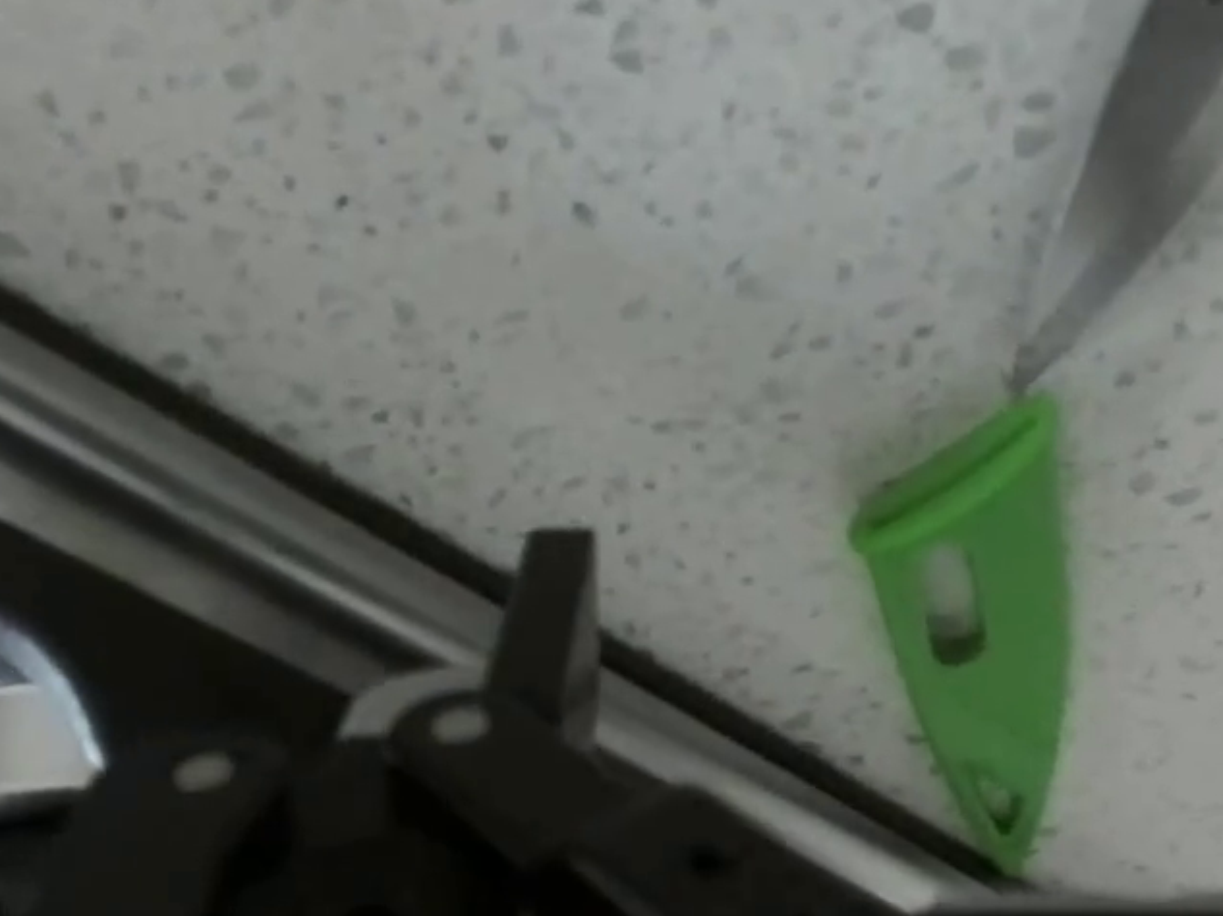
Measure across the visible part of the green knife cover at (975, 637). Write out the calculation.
Real span ~ 2.7 cm
Edges: (886, 643), (1071, 631)
Span in the image = sqrt((1071 - 886)**2 + (643 - 631)**2) = 185 px
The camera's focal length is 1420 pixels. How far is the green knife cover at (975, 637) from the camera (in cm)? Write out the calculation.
Distance = focal length * real span / span in the image = 1420 * 2.7 / 185 = 20.7 cm
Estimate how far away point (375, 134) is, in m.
0.161
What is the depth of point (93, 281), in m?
0.173
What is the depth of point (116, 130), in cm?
16.0
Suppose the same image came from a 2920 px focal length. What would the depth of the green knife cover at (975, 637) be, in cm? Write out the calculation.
Distance = focal length * real span / span in the image = 2920 * 2.7 / 185 = 42.6 cm
